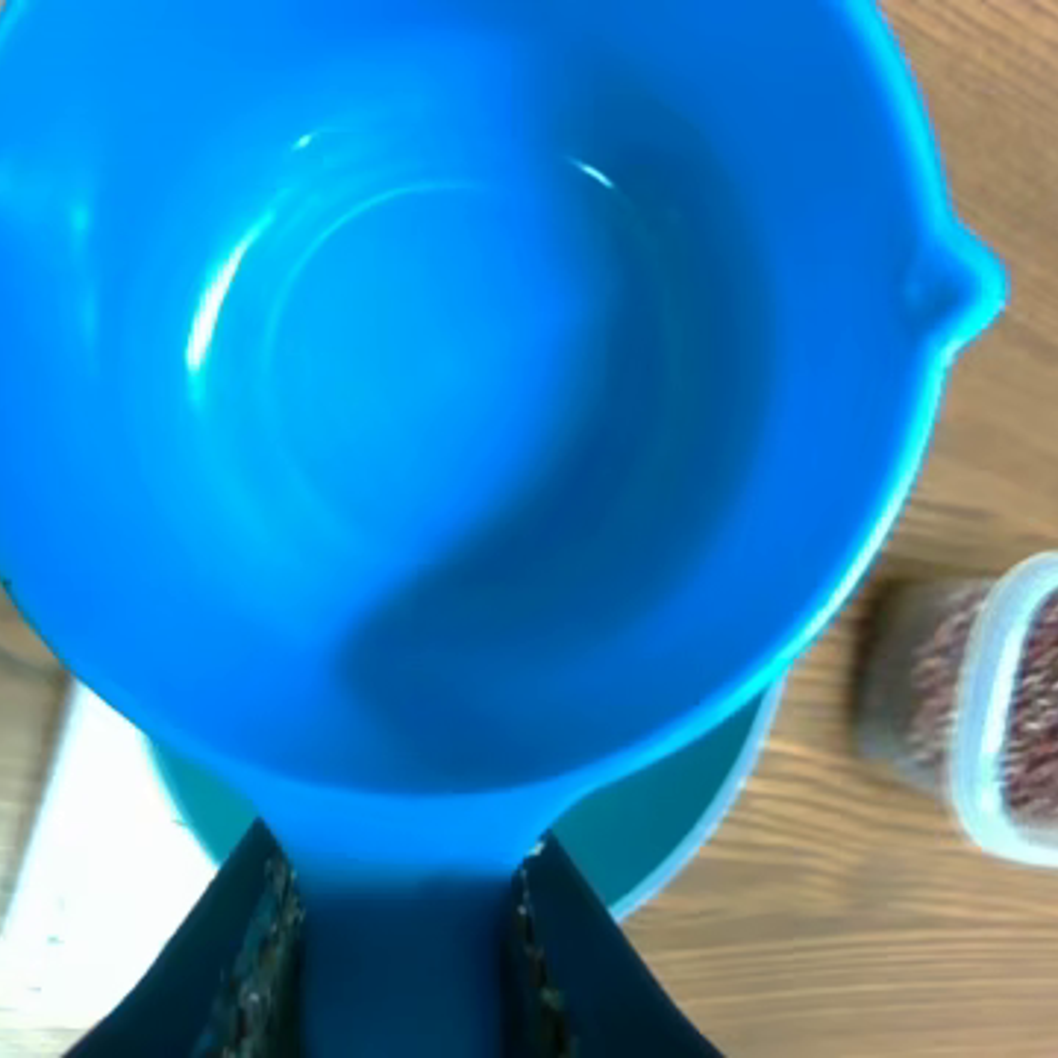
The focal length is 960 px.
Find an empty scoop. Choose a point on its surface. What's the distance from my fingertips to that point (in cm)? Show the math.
Where the fingertips would meet: pixel (410, 868), depth ≈ 9.5 cm
Empty scoop: pixel (418, 383), depth ≈ 12.1 cm
Forward = object depth − fingertip depth = 12.1 − 9.5 = 2.6 cm
Right of the fingertips ≈ 0.1 cm
Down from the fingertips ≈ -5.2 cm
Distance = √(forward² + right² + down²) = √(2.6² + 0.1² + (-5.2)²) = 5.8 cm
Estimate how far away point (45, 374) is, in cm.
9.2
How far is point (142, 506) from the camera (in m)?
0.103
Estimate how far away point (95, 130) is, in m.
0.090
